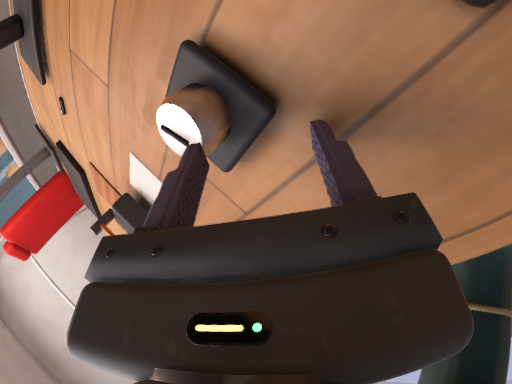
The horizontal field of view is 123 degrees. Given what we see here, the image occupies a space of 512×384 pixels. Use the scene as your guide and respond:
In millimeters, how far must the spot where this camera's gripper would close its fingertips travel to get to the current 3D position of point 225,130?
27

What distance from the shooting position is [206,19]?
5.23 inches

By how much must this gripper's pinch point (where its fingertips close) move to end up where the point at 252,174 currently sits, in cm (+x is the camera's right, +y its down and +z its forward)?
(-0.4, 1.4, 6.7)

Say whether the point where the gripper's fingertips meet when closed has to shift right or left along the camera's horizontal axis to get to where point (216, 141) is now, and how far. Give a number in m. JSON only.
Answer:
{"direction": "left", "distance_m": 0.027}

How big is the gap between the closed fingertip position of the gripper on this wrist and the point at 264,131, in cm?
3.2

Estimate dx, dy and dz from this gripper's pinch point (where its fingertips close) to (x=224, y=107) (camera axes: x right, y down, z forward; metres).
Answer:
(-0.022, -0.027, 0.004)

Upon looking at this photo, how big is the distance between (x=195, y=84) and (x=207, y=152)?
0.049m

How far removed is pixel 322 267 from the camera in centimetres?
5.2

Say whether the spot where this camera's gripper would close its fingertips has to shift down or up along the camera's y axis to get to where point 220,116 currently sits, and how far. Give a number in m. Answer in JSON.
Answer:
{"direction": "up", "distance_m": 0.019}

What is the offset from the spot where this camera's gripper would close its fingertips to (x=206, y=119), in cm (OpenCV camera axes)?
(-3.1, -1.5, -0.7)

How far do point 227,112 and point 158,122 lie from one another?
5.2cm

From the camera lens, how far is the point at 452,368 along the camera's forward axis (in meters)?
0.330

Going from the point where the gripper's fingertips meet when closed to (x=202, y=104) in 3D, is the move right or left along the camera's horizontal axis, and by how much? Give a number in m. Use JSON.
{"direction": "left", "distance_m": 0.034}

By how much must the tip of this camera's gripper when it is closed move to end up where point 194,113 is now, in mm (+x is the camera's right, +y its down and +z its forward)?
(-38, -18, -11)

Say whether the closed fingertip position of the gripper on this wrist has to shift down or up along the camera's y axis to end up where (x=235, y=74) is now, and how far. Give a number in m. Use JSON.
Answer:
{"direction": "up", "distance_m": 0.046}

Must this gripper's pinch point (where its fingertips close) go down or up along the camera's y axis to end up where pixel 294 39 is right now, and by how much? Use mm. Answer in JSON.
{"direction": "up", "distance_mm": 58}

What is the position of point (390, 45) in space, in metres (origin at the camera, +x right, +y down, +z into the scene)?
(0.069, -0.075, 0.093)

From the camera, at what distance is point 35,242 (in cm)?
88.1

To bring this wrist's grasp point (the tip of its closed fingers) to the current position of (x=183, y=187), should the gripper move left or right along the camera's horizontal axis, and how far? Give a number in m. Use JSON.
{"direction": "left", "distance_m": 0.036}

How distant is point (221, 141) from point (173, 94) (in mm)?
48
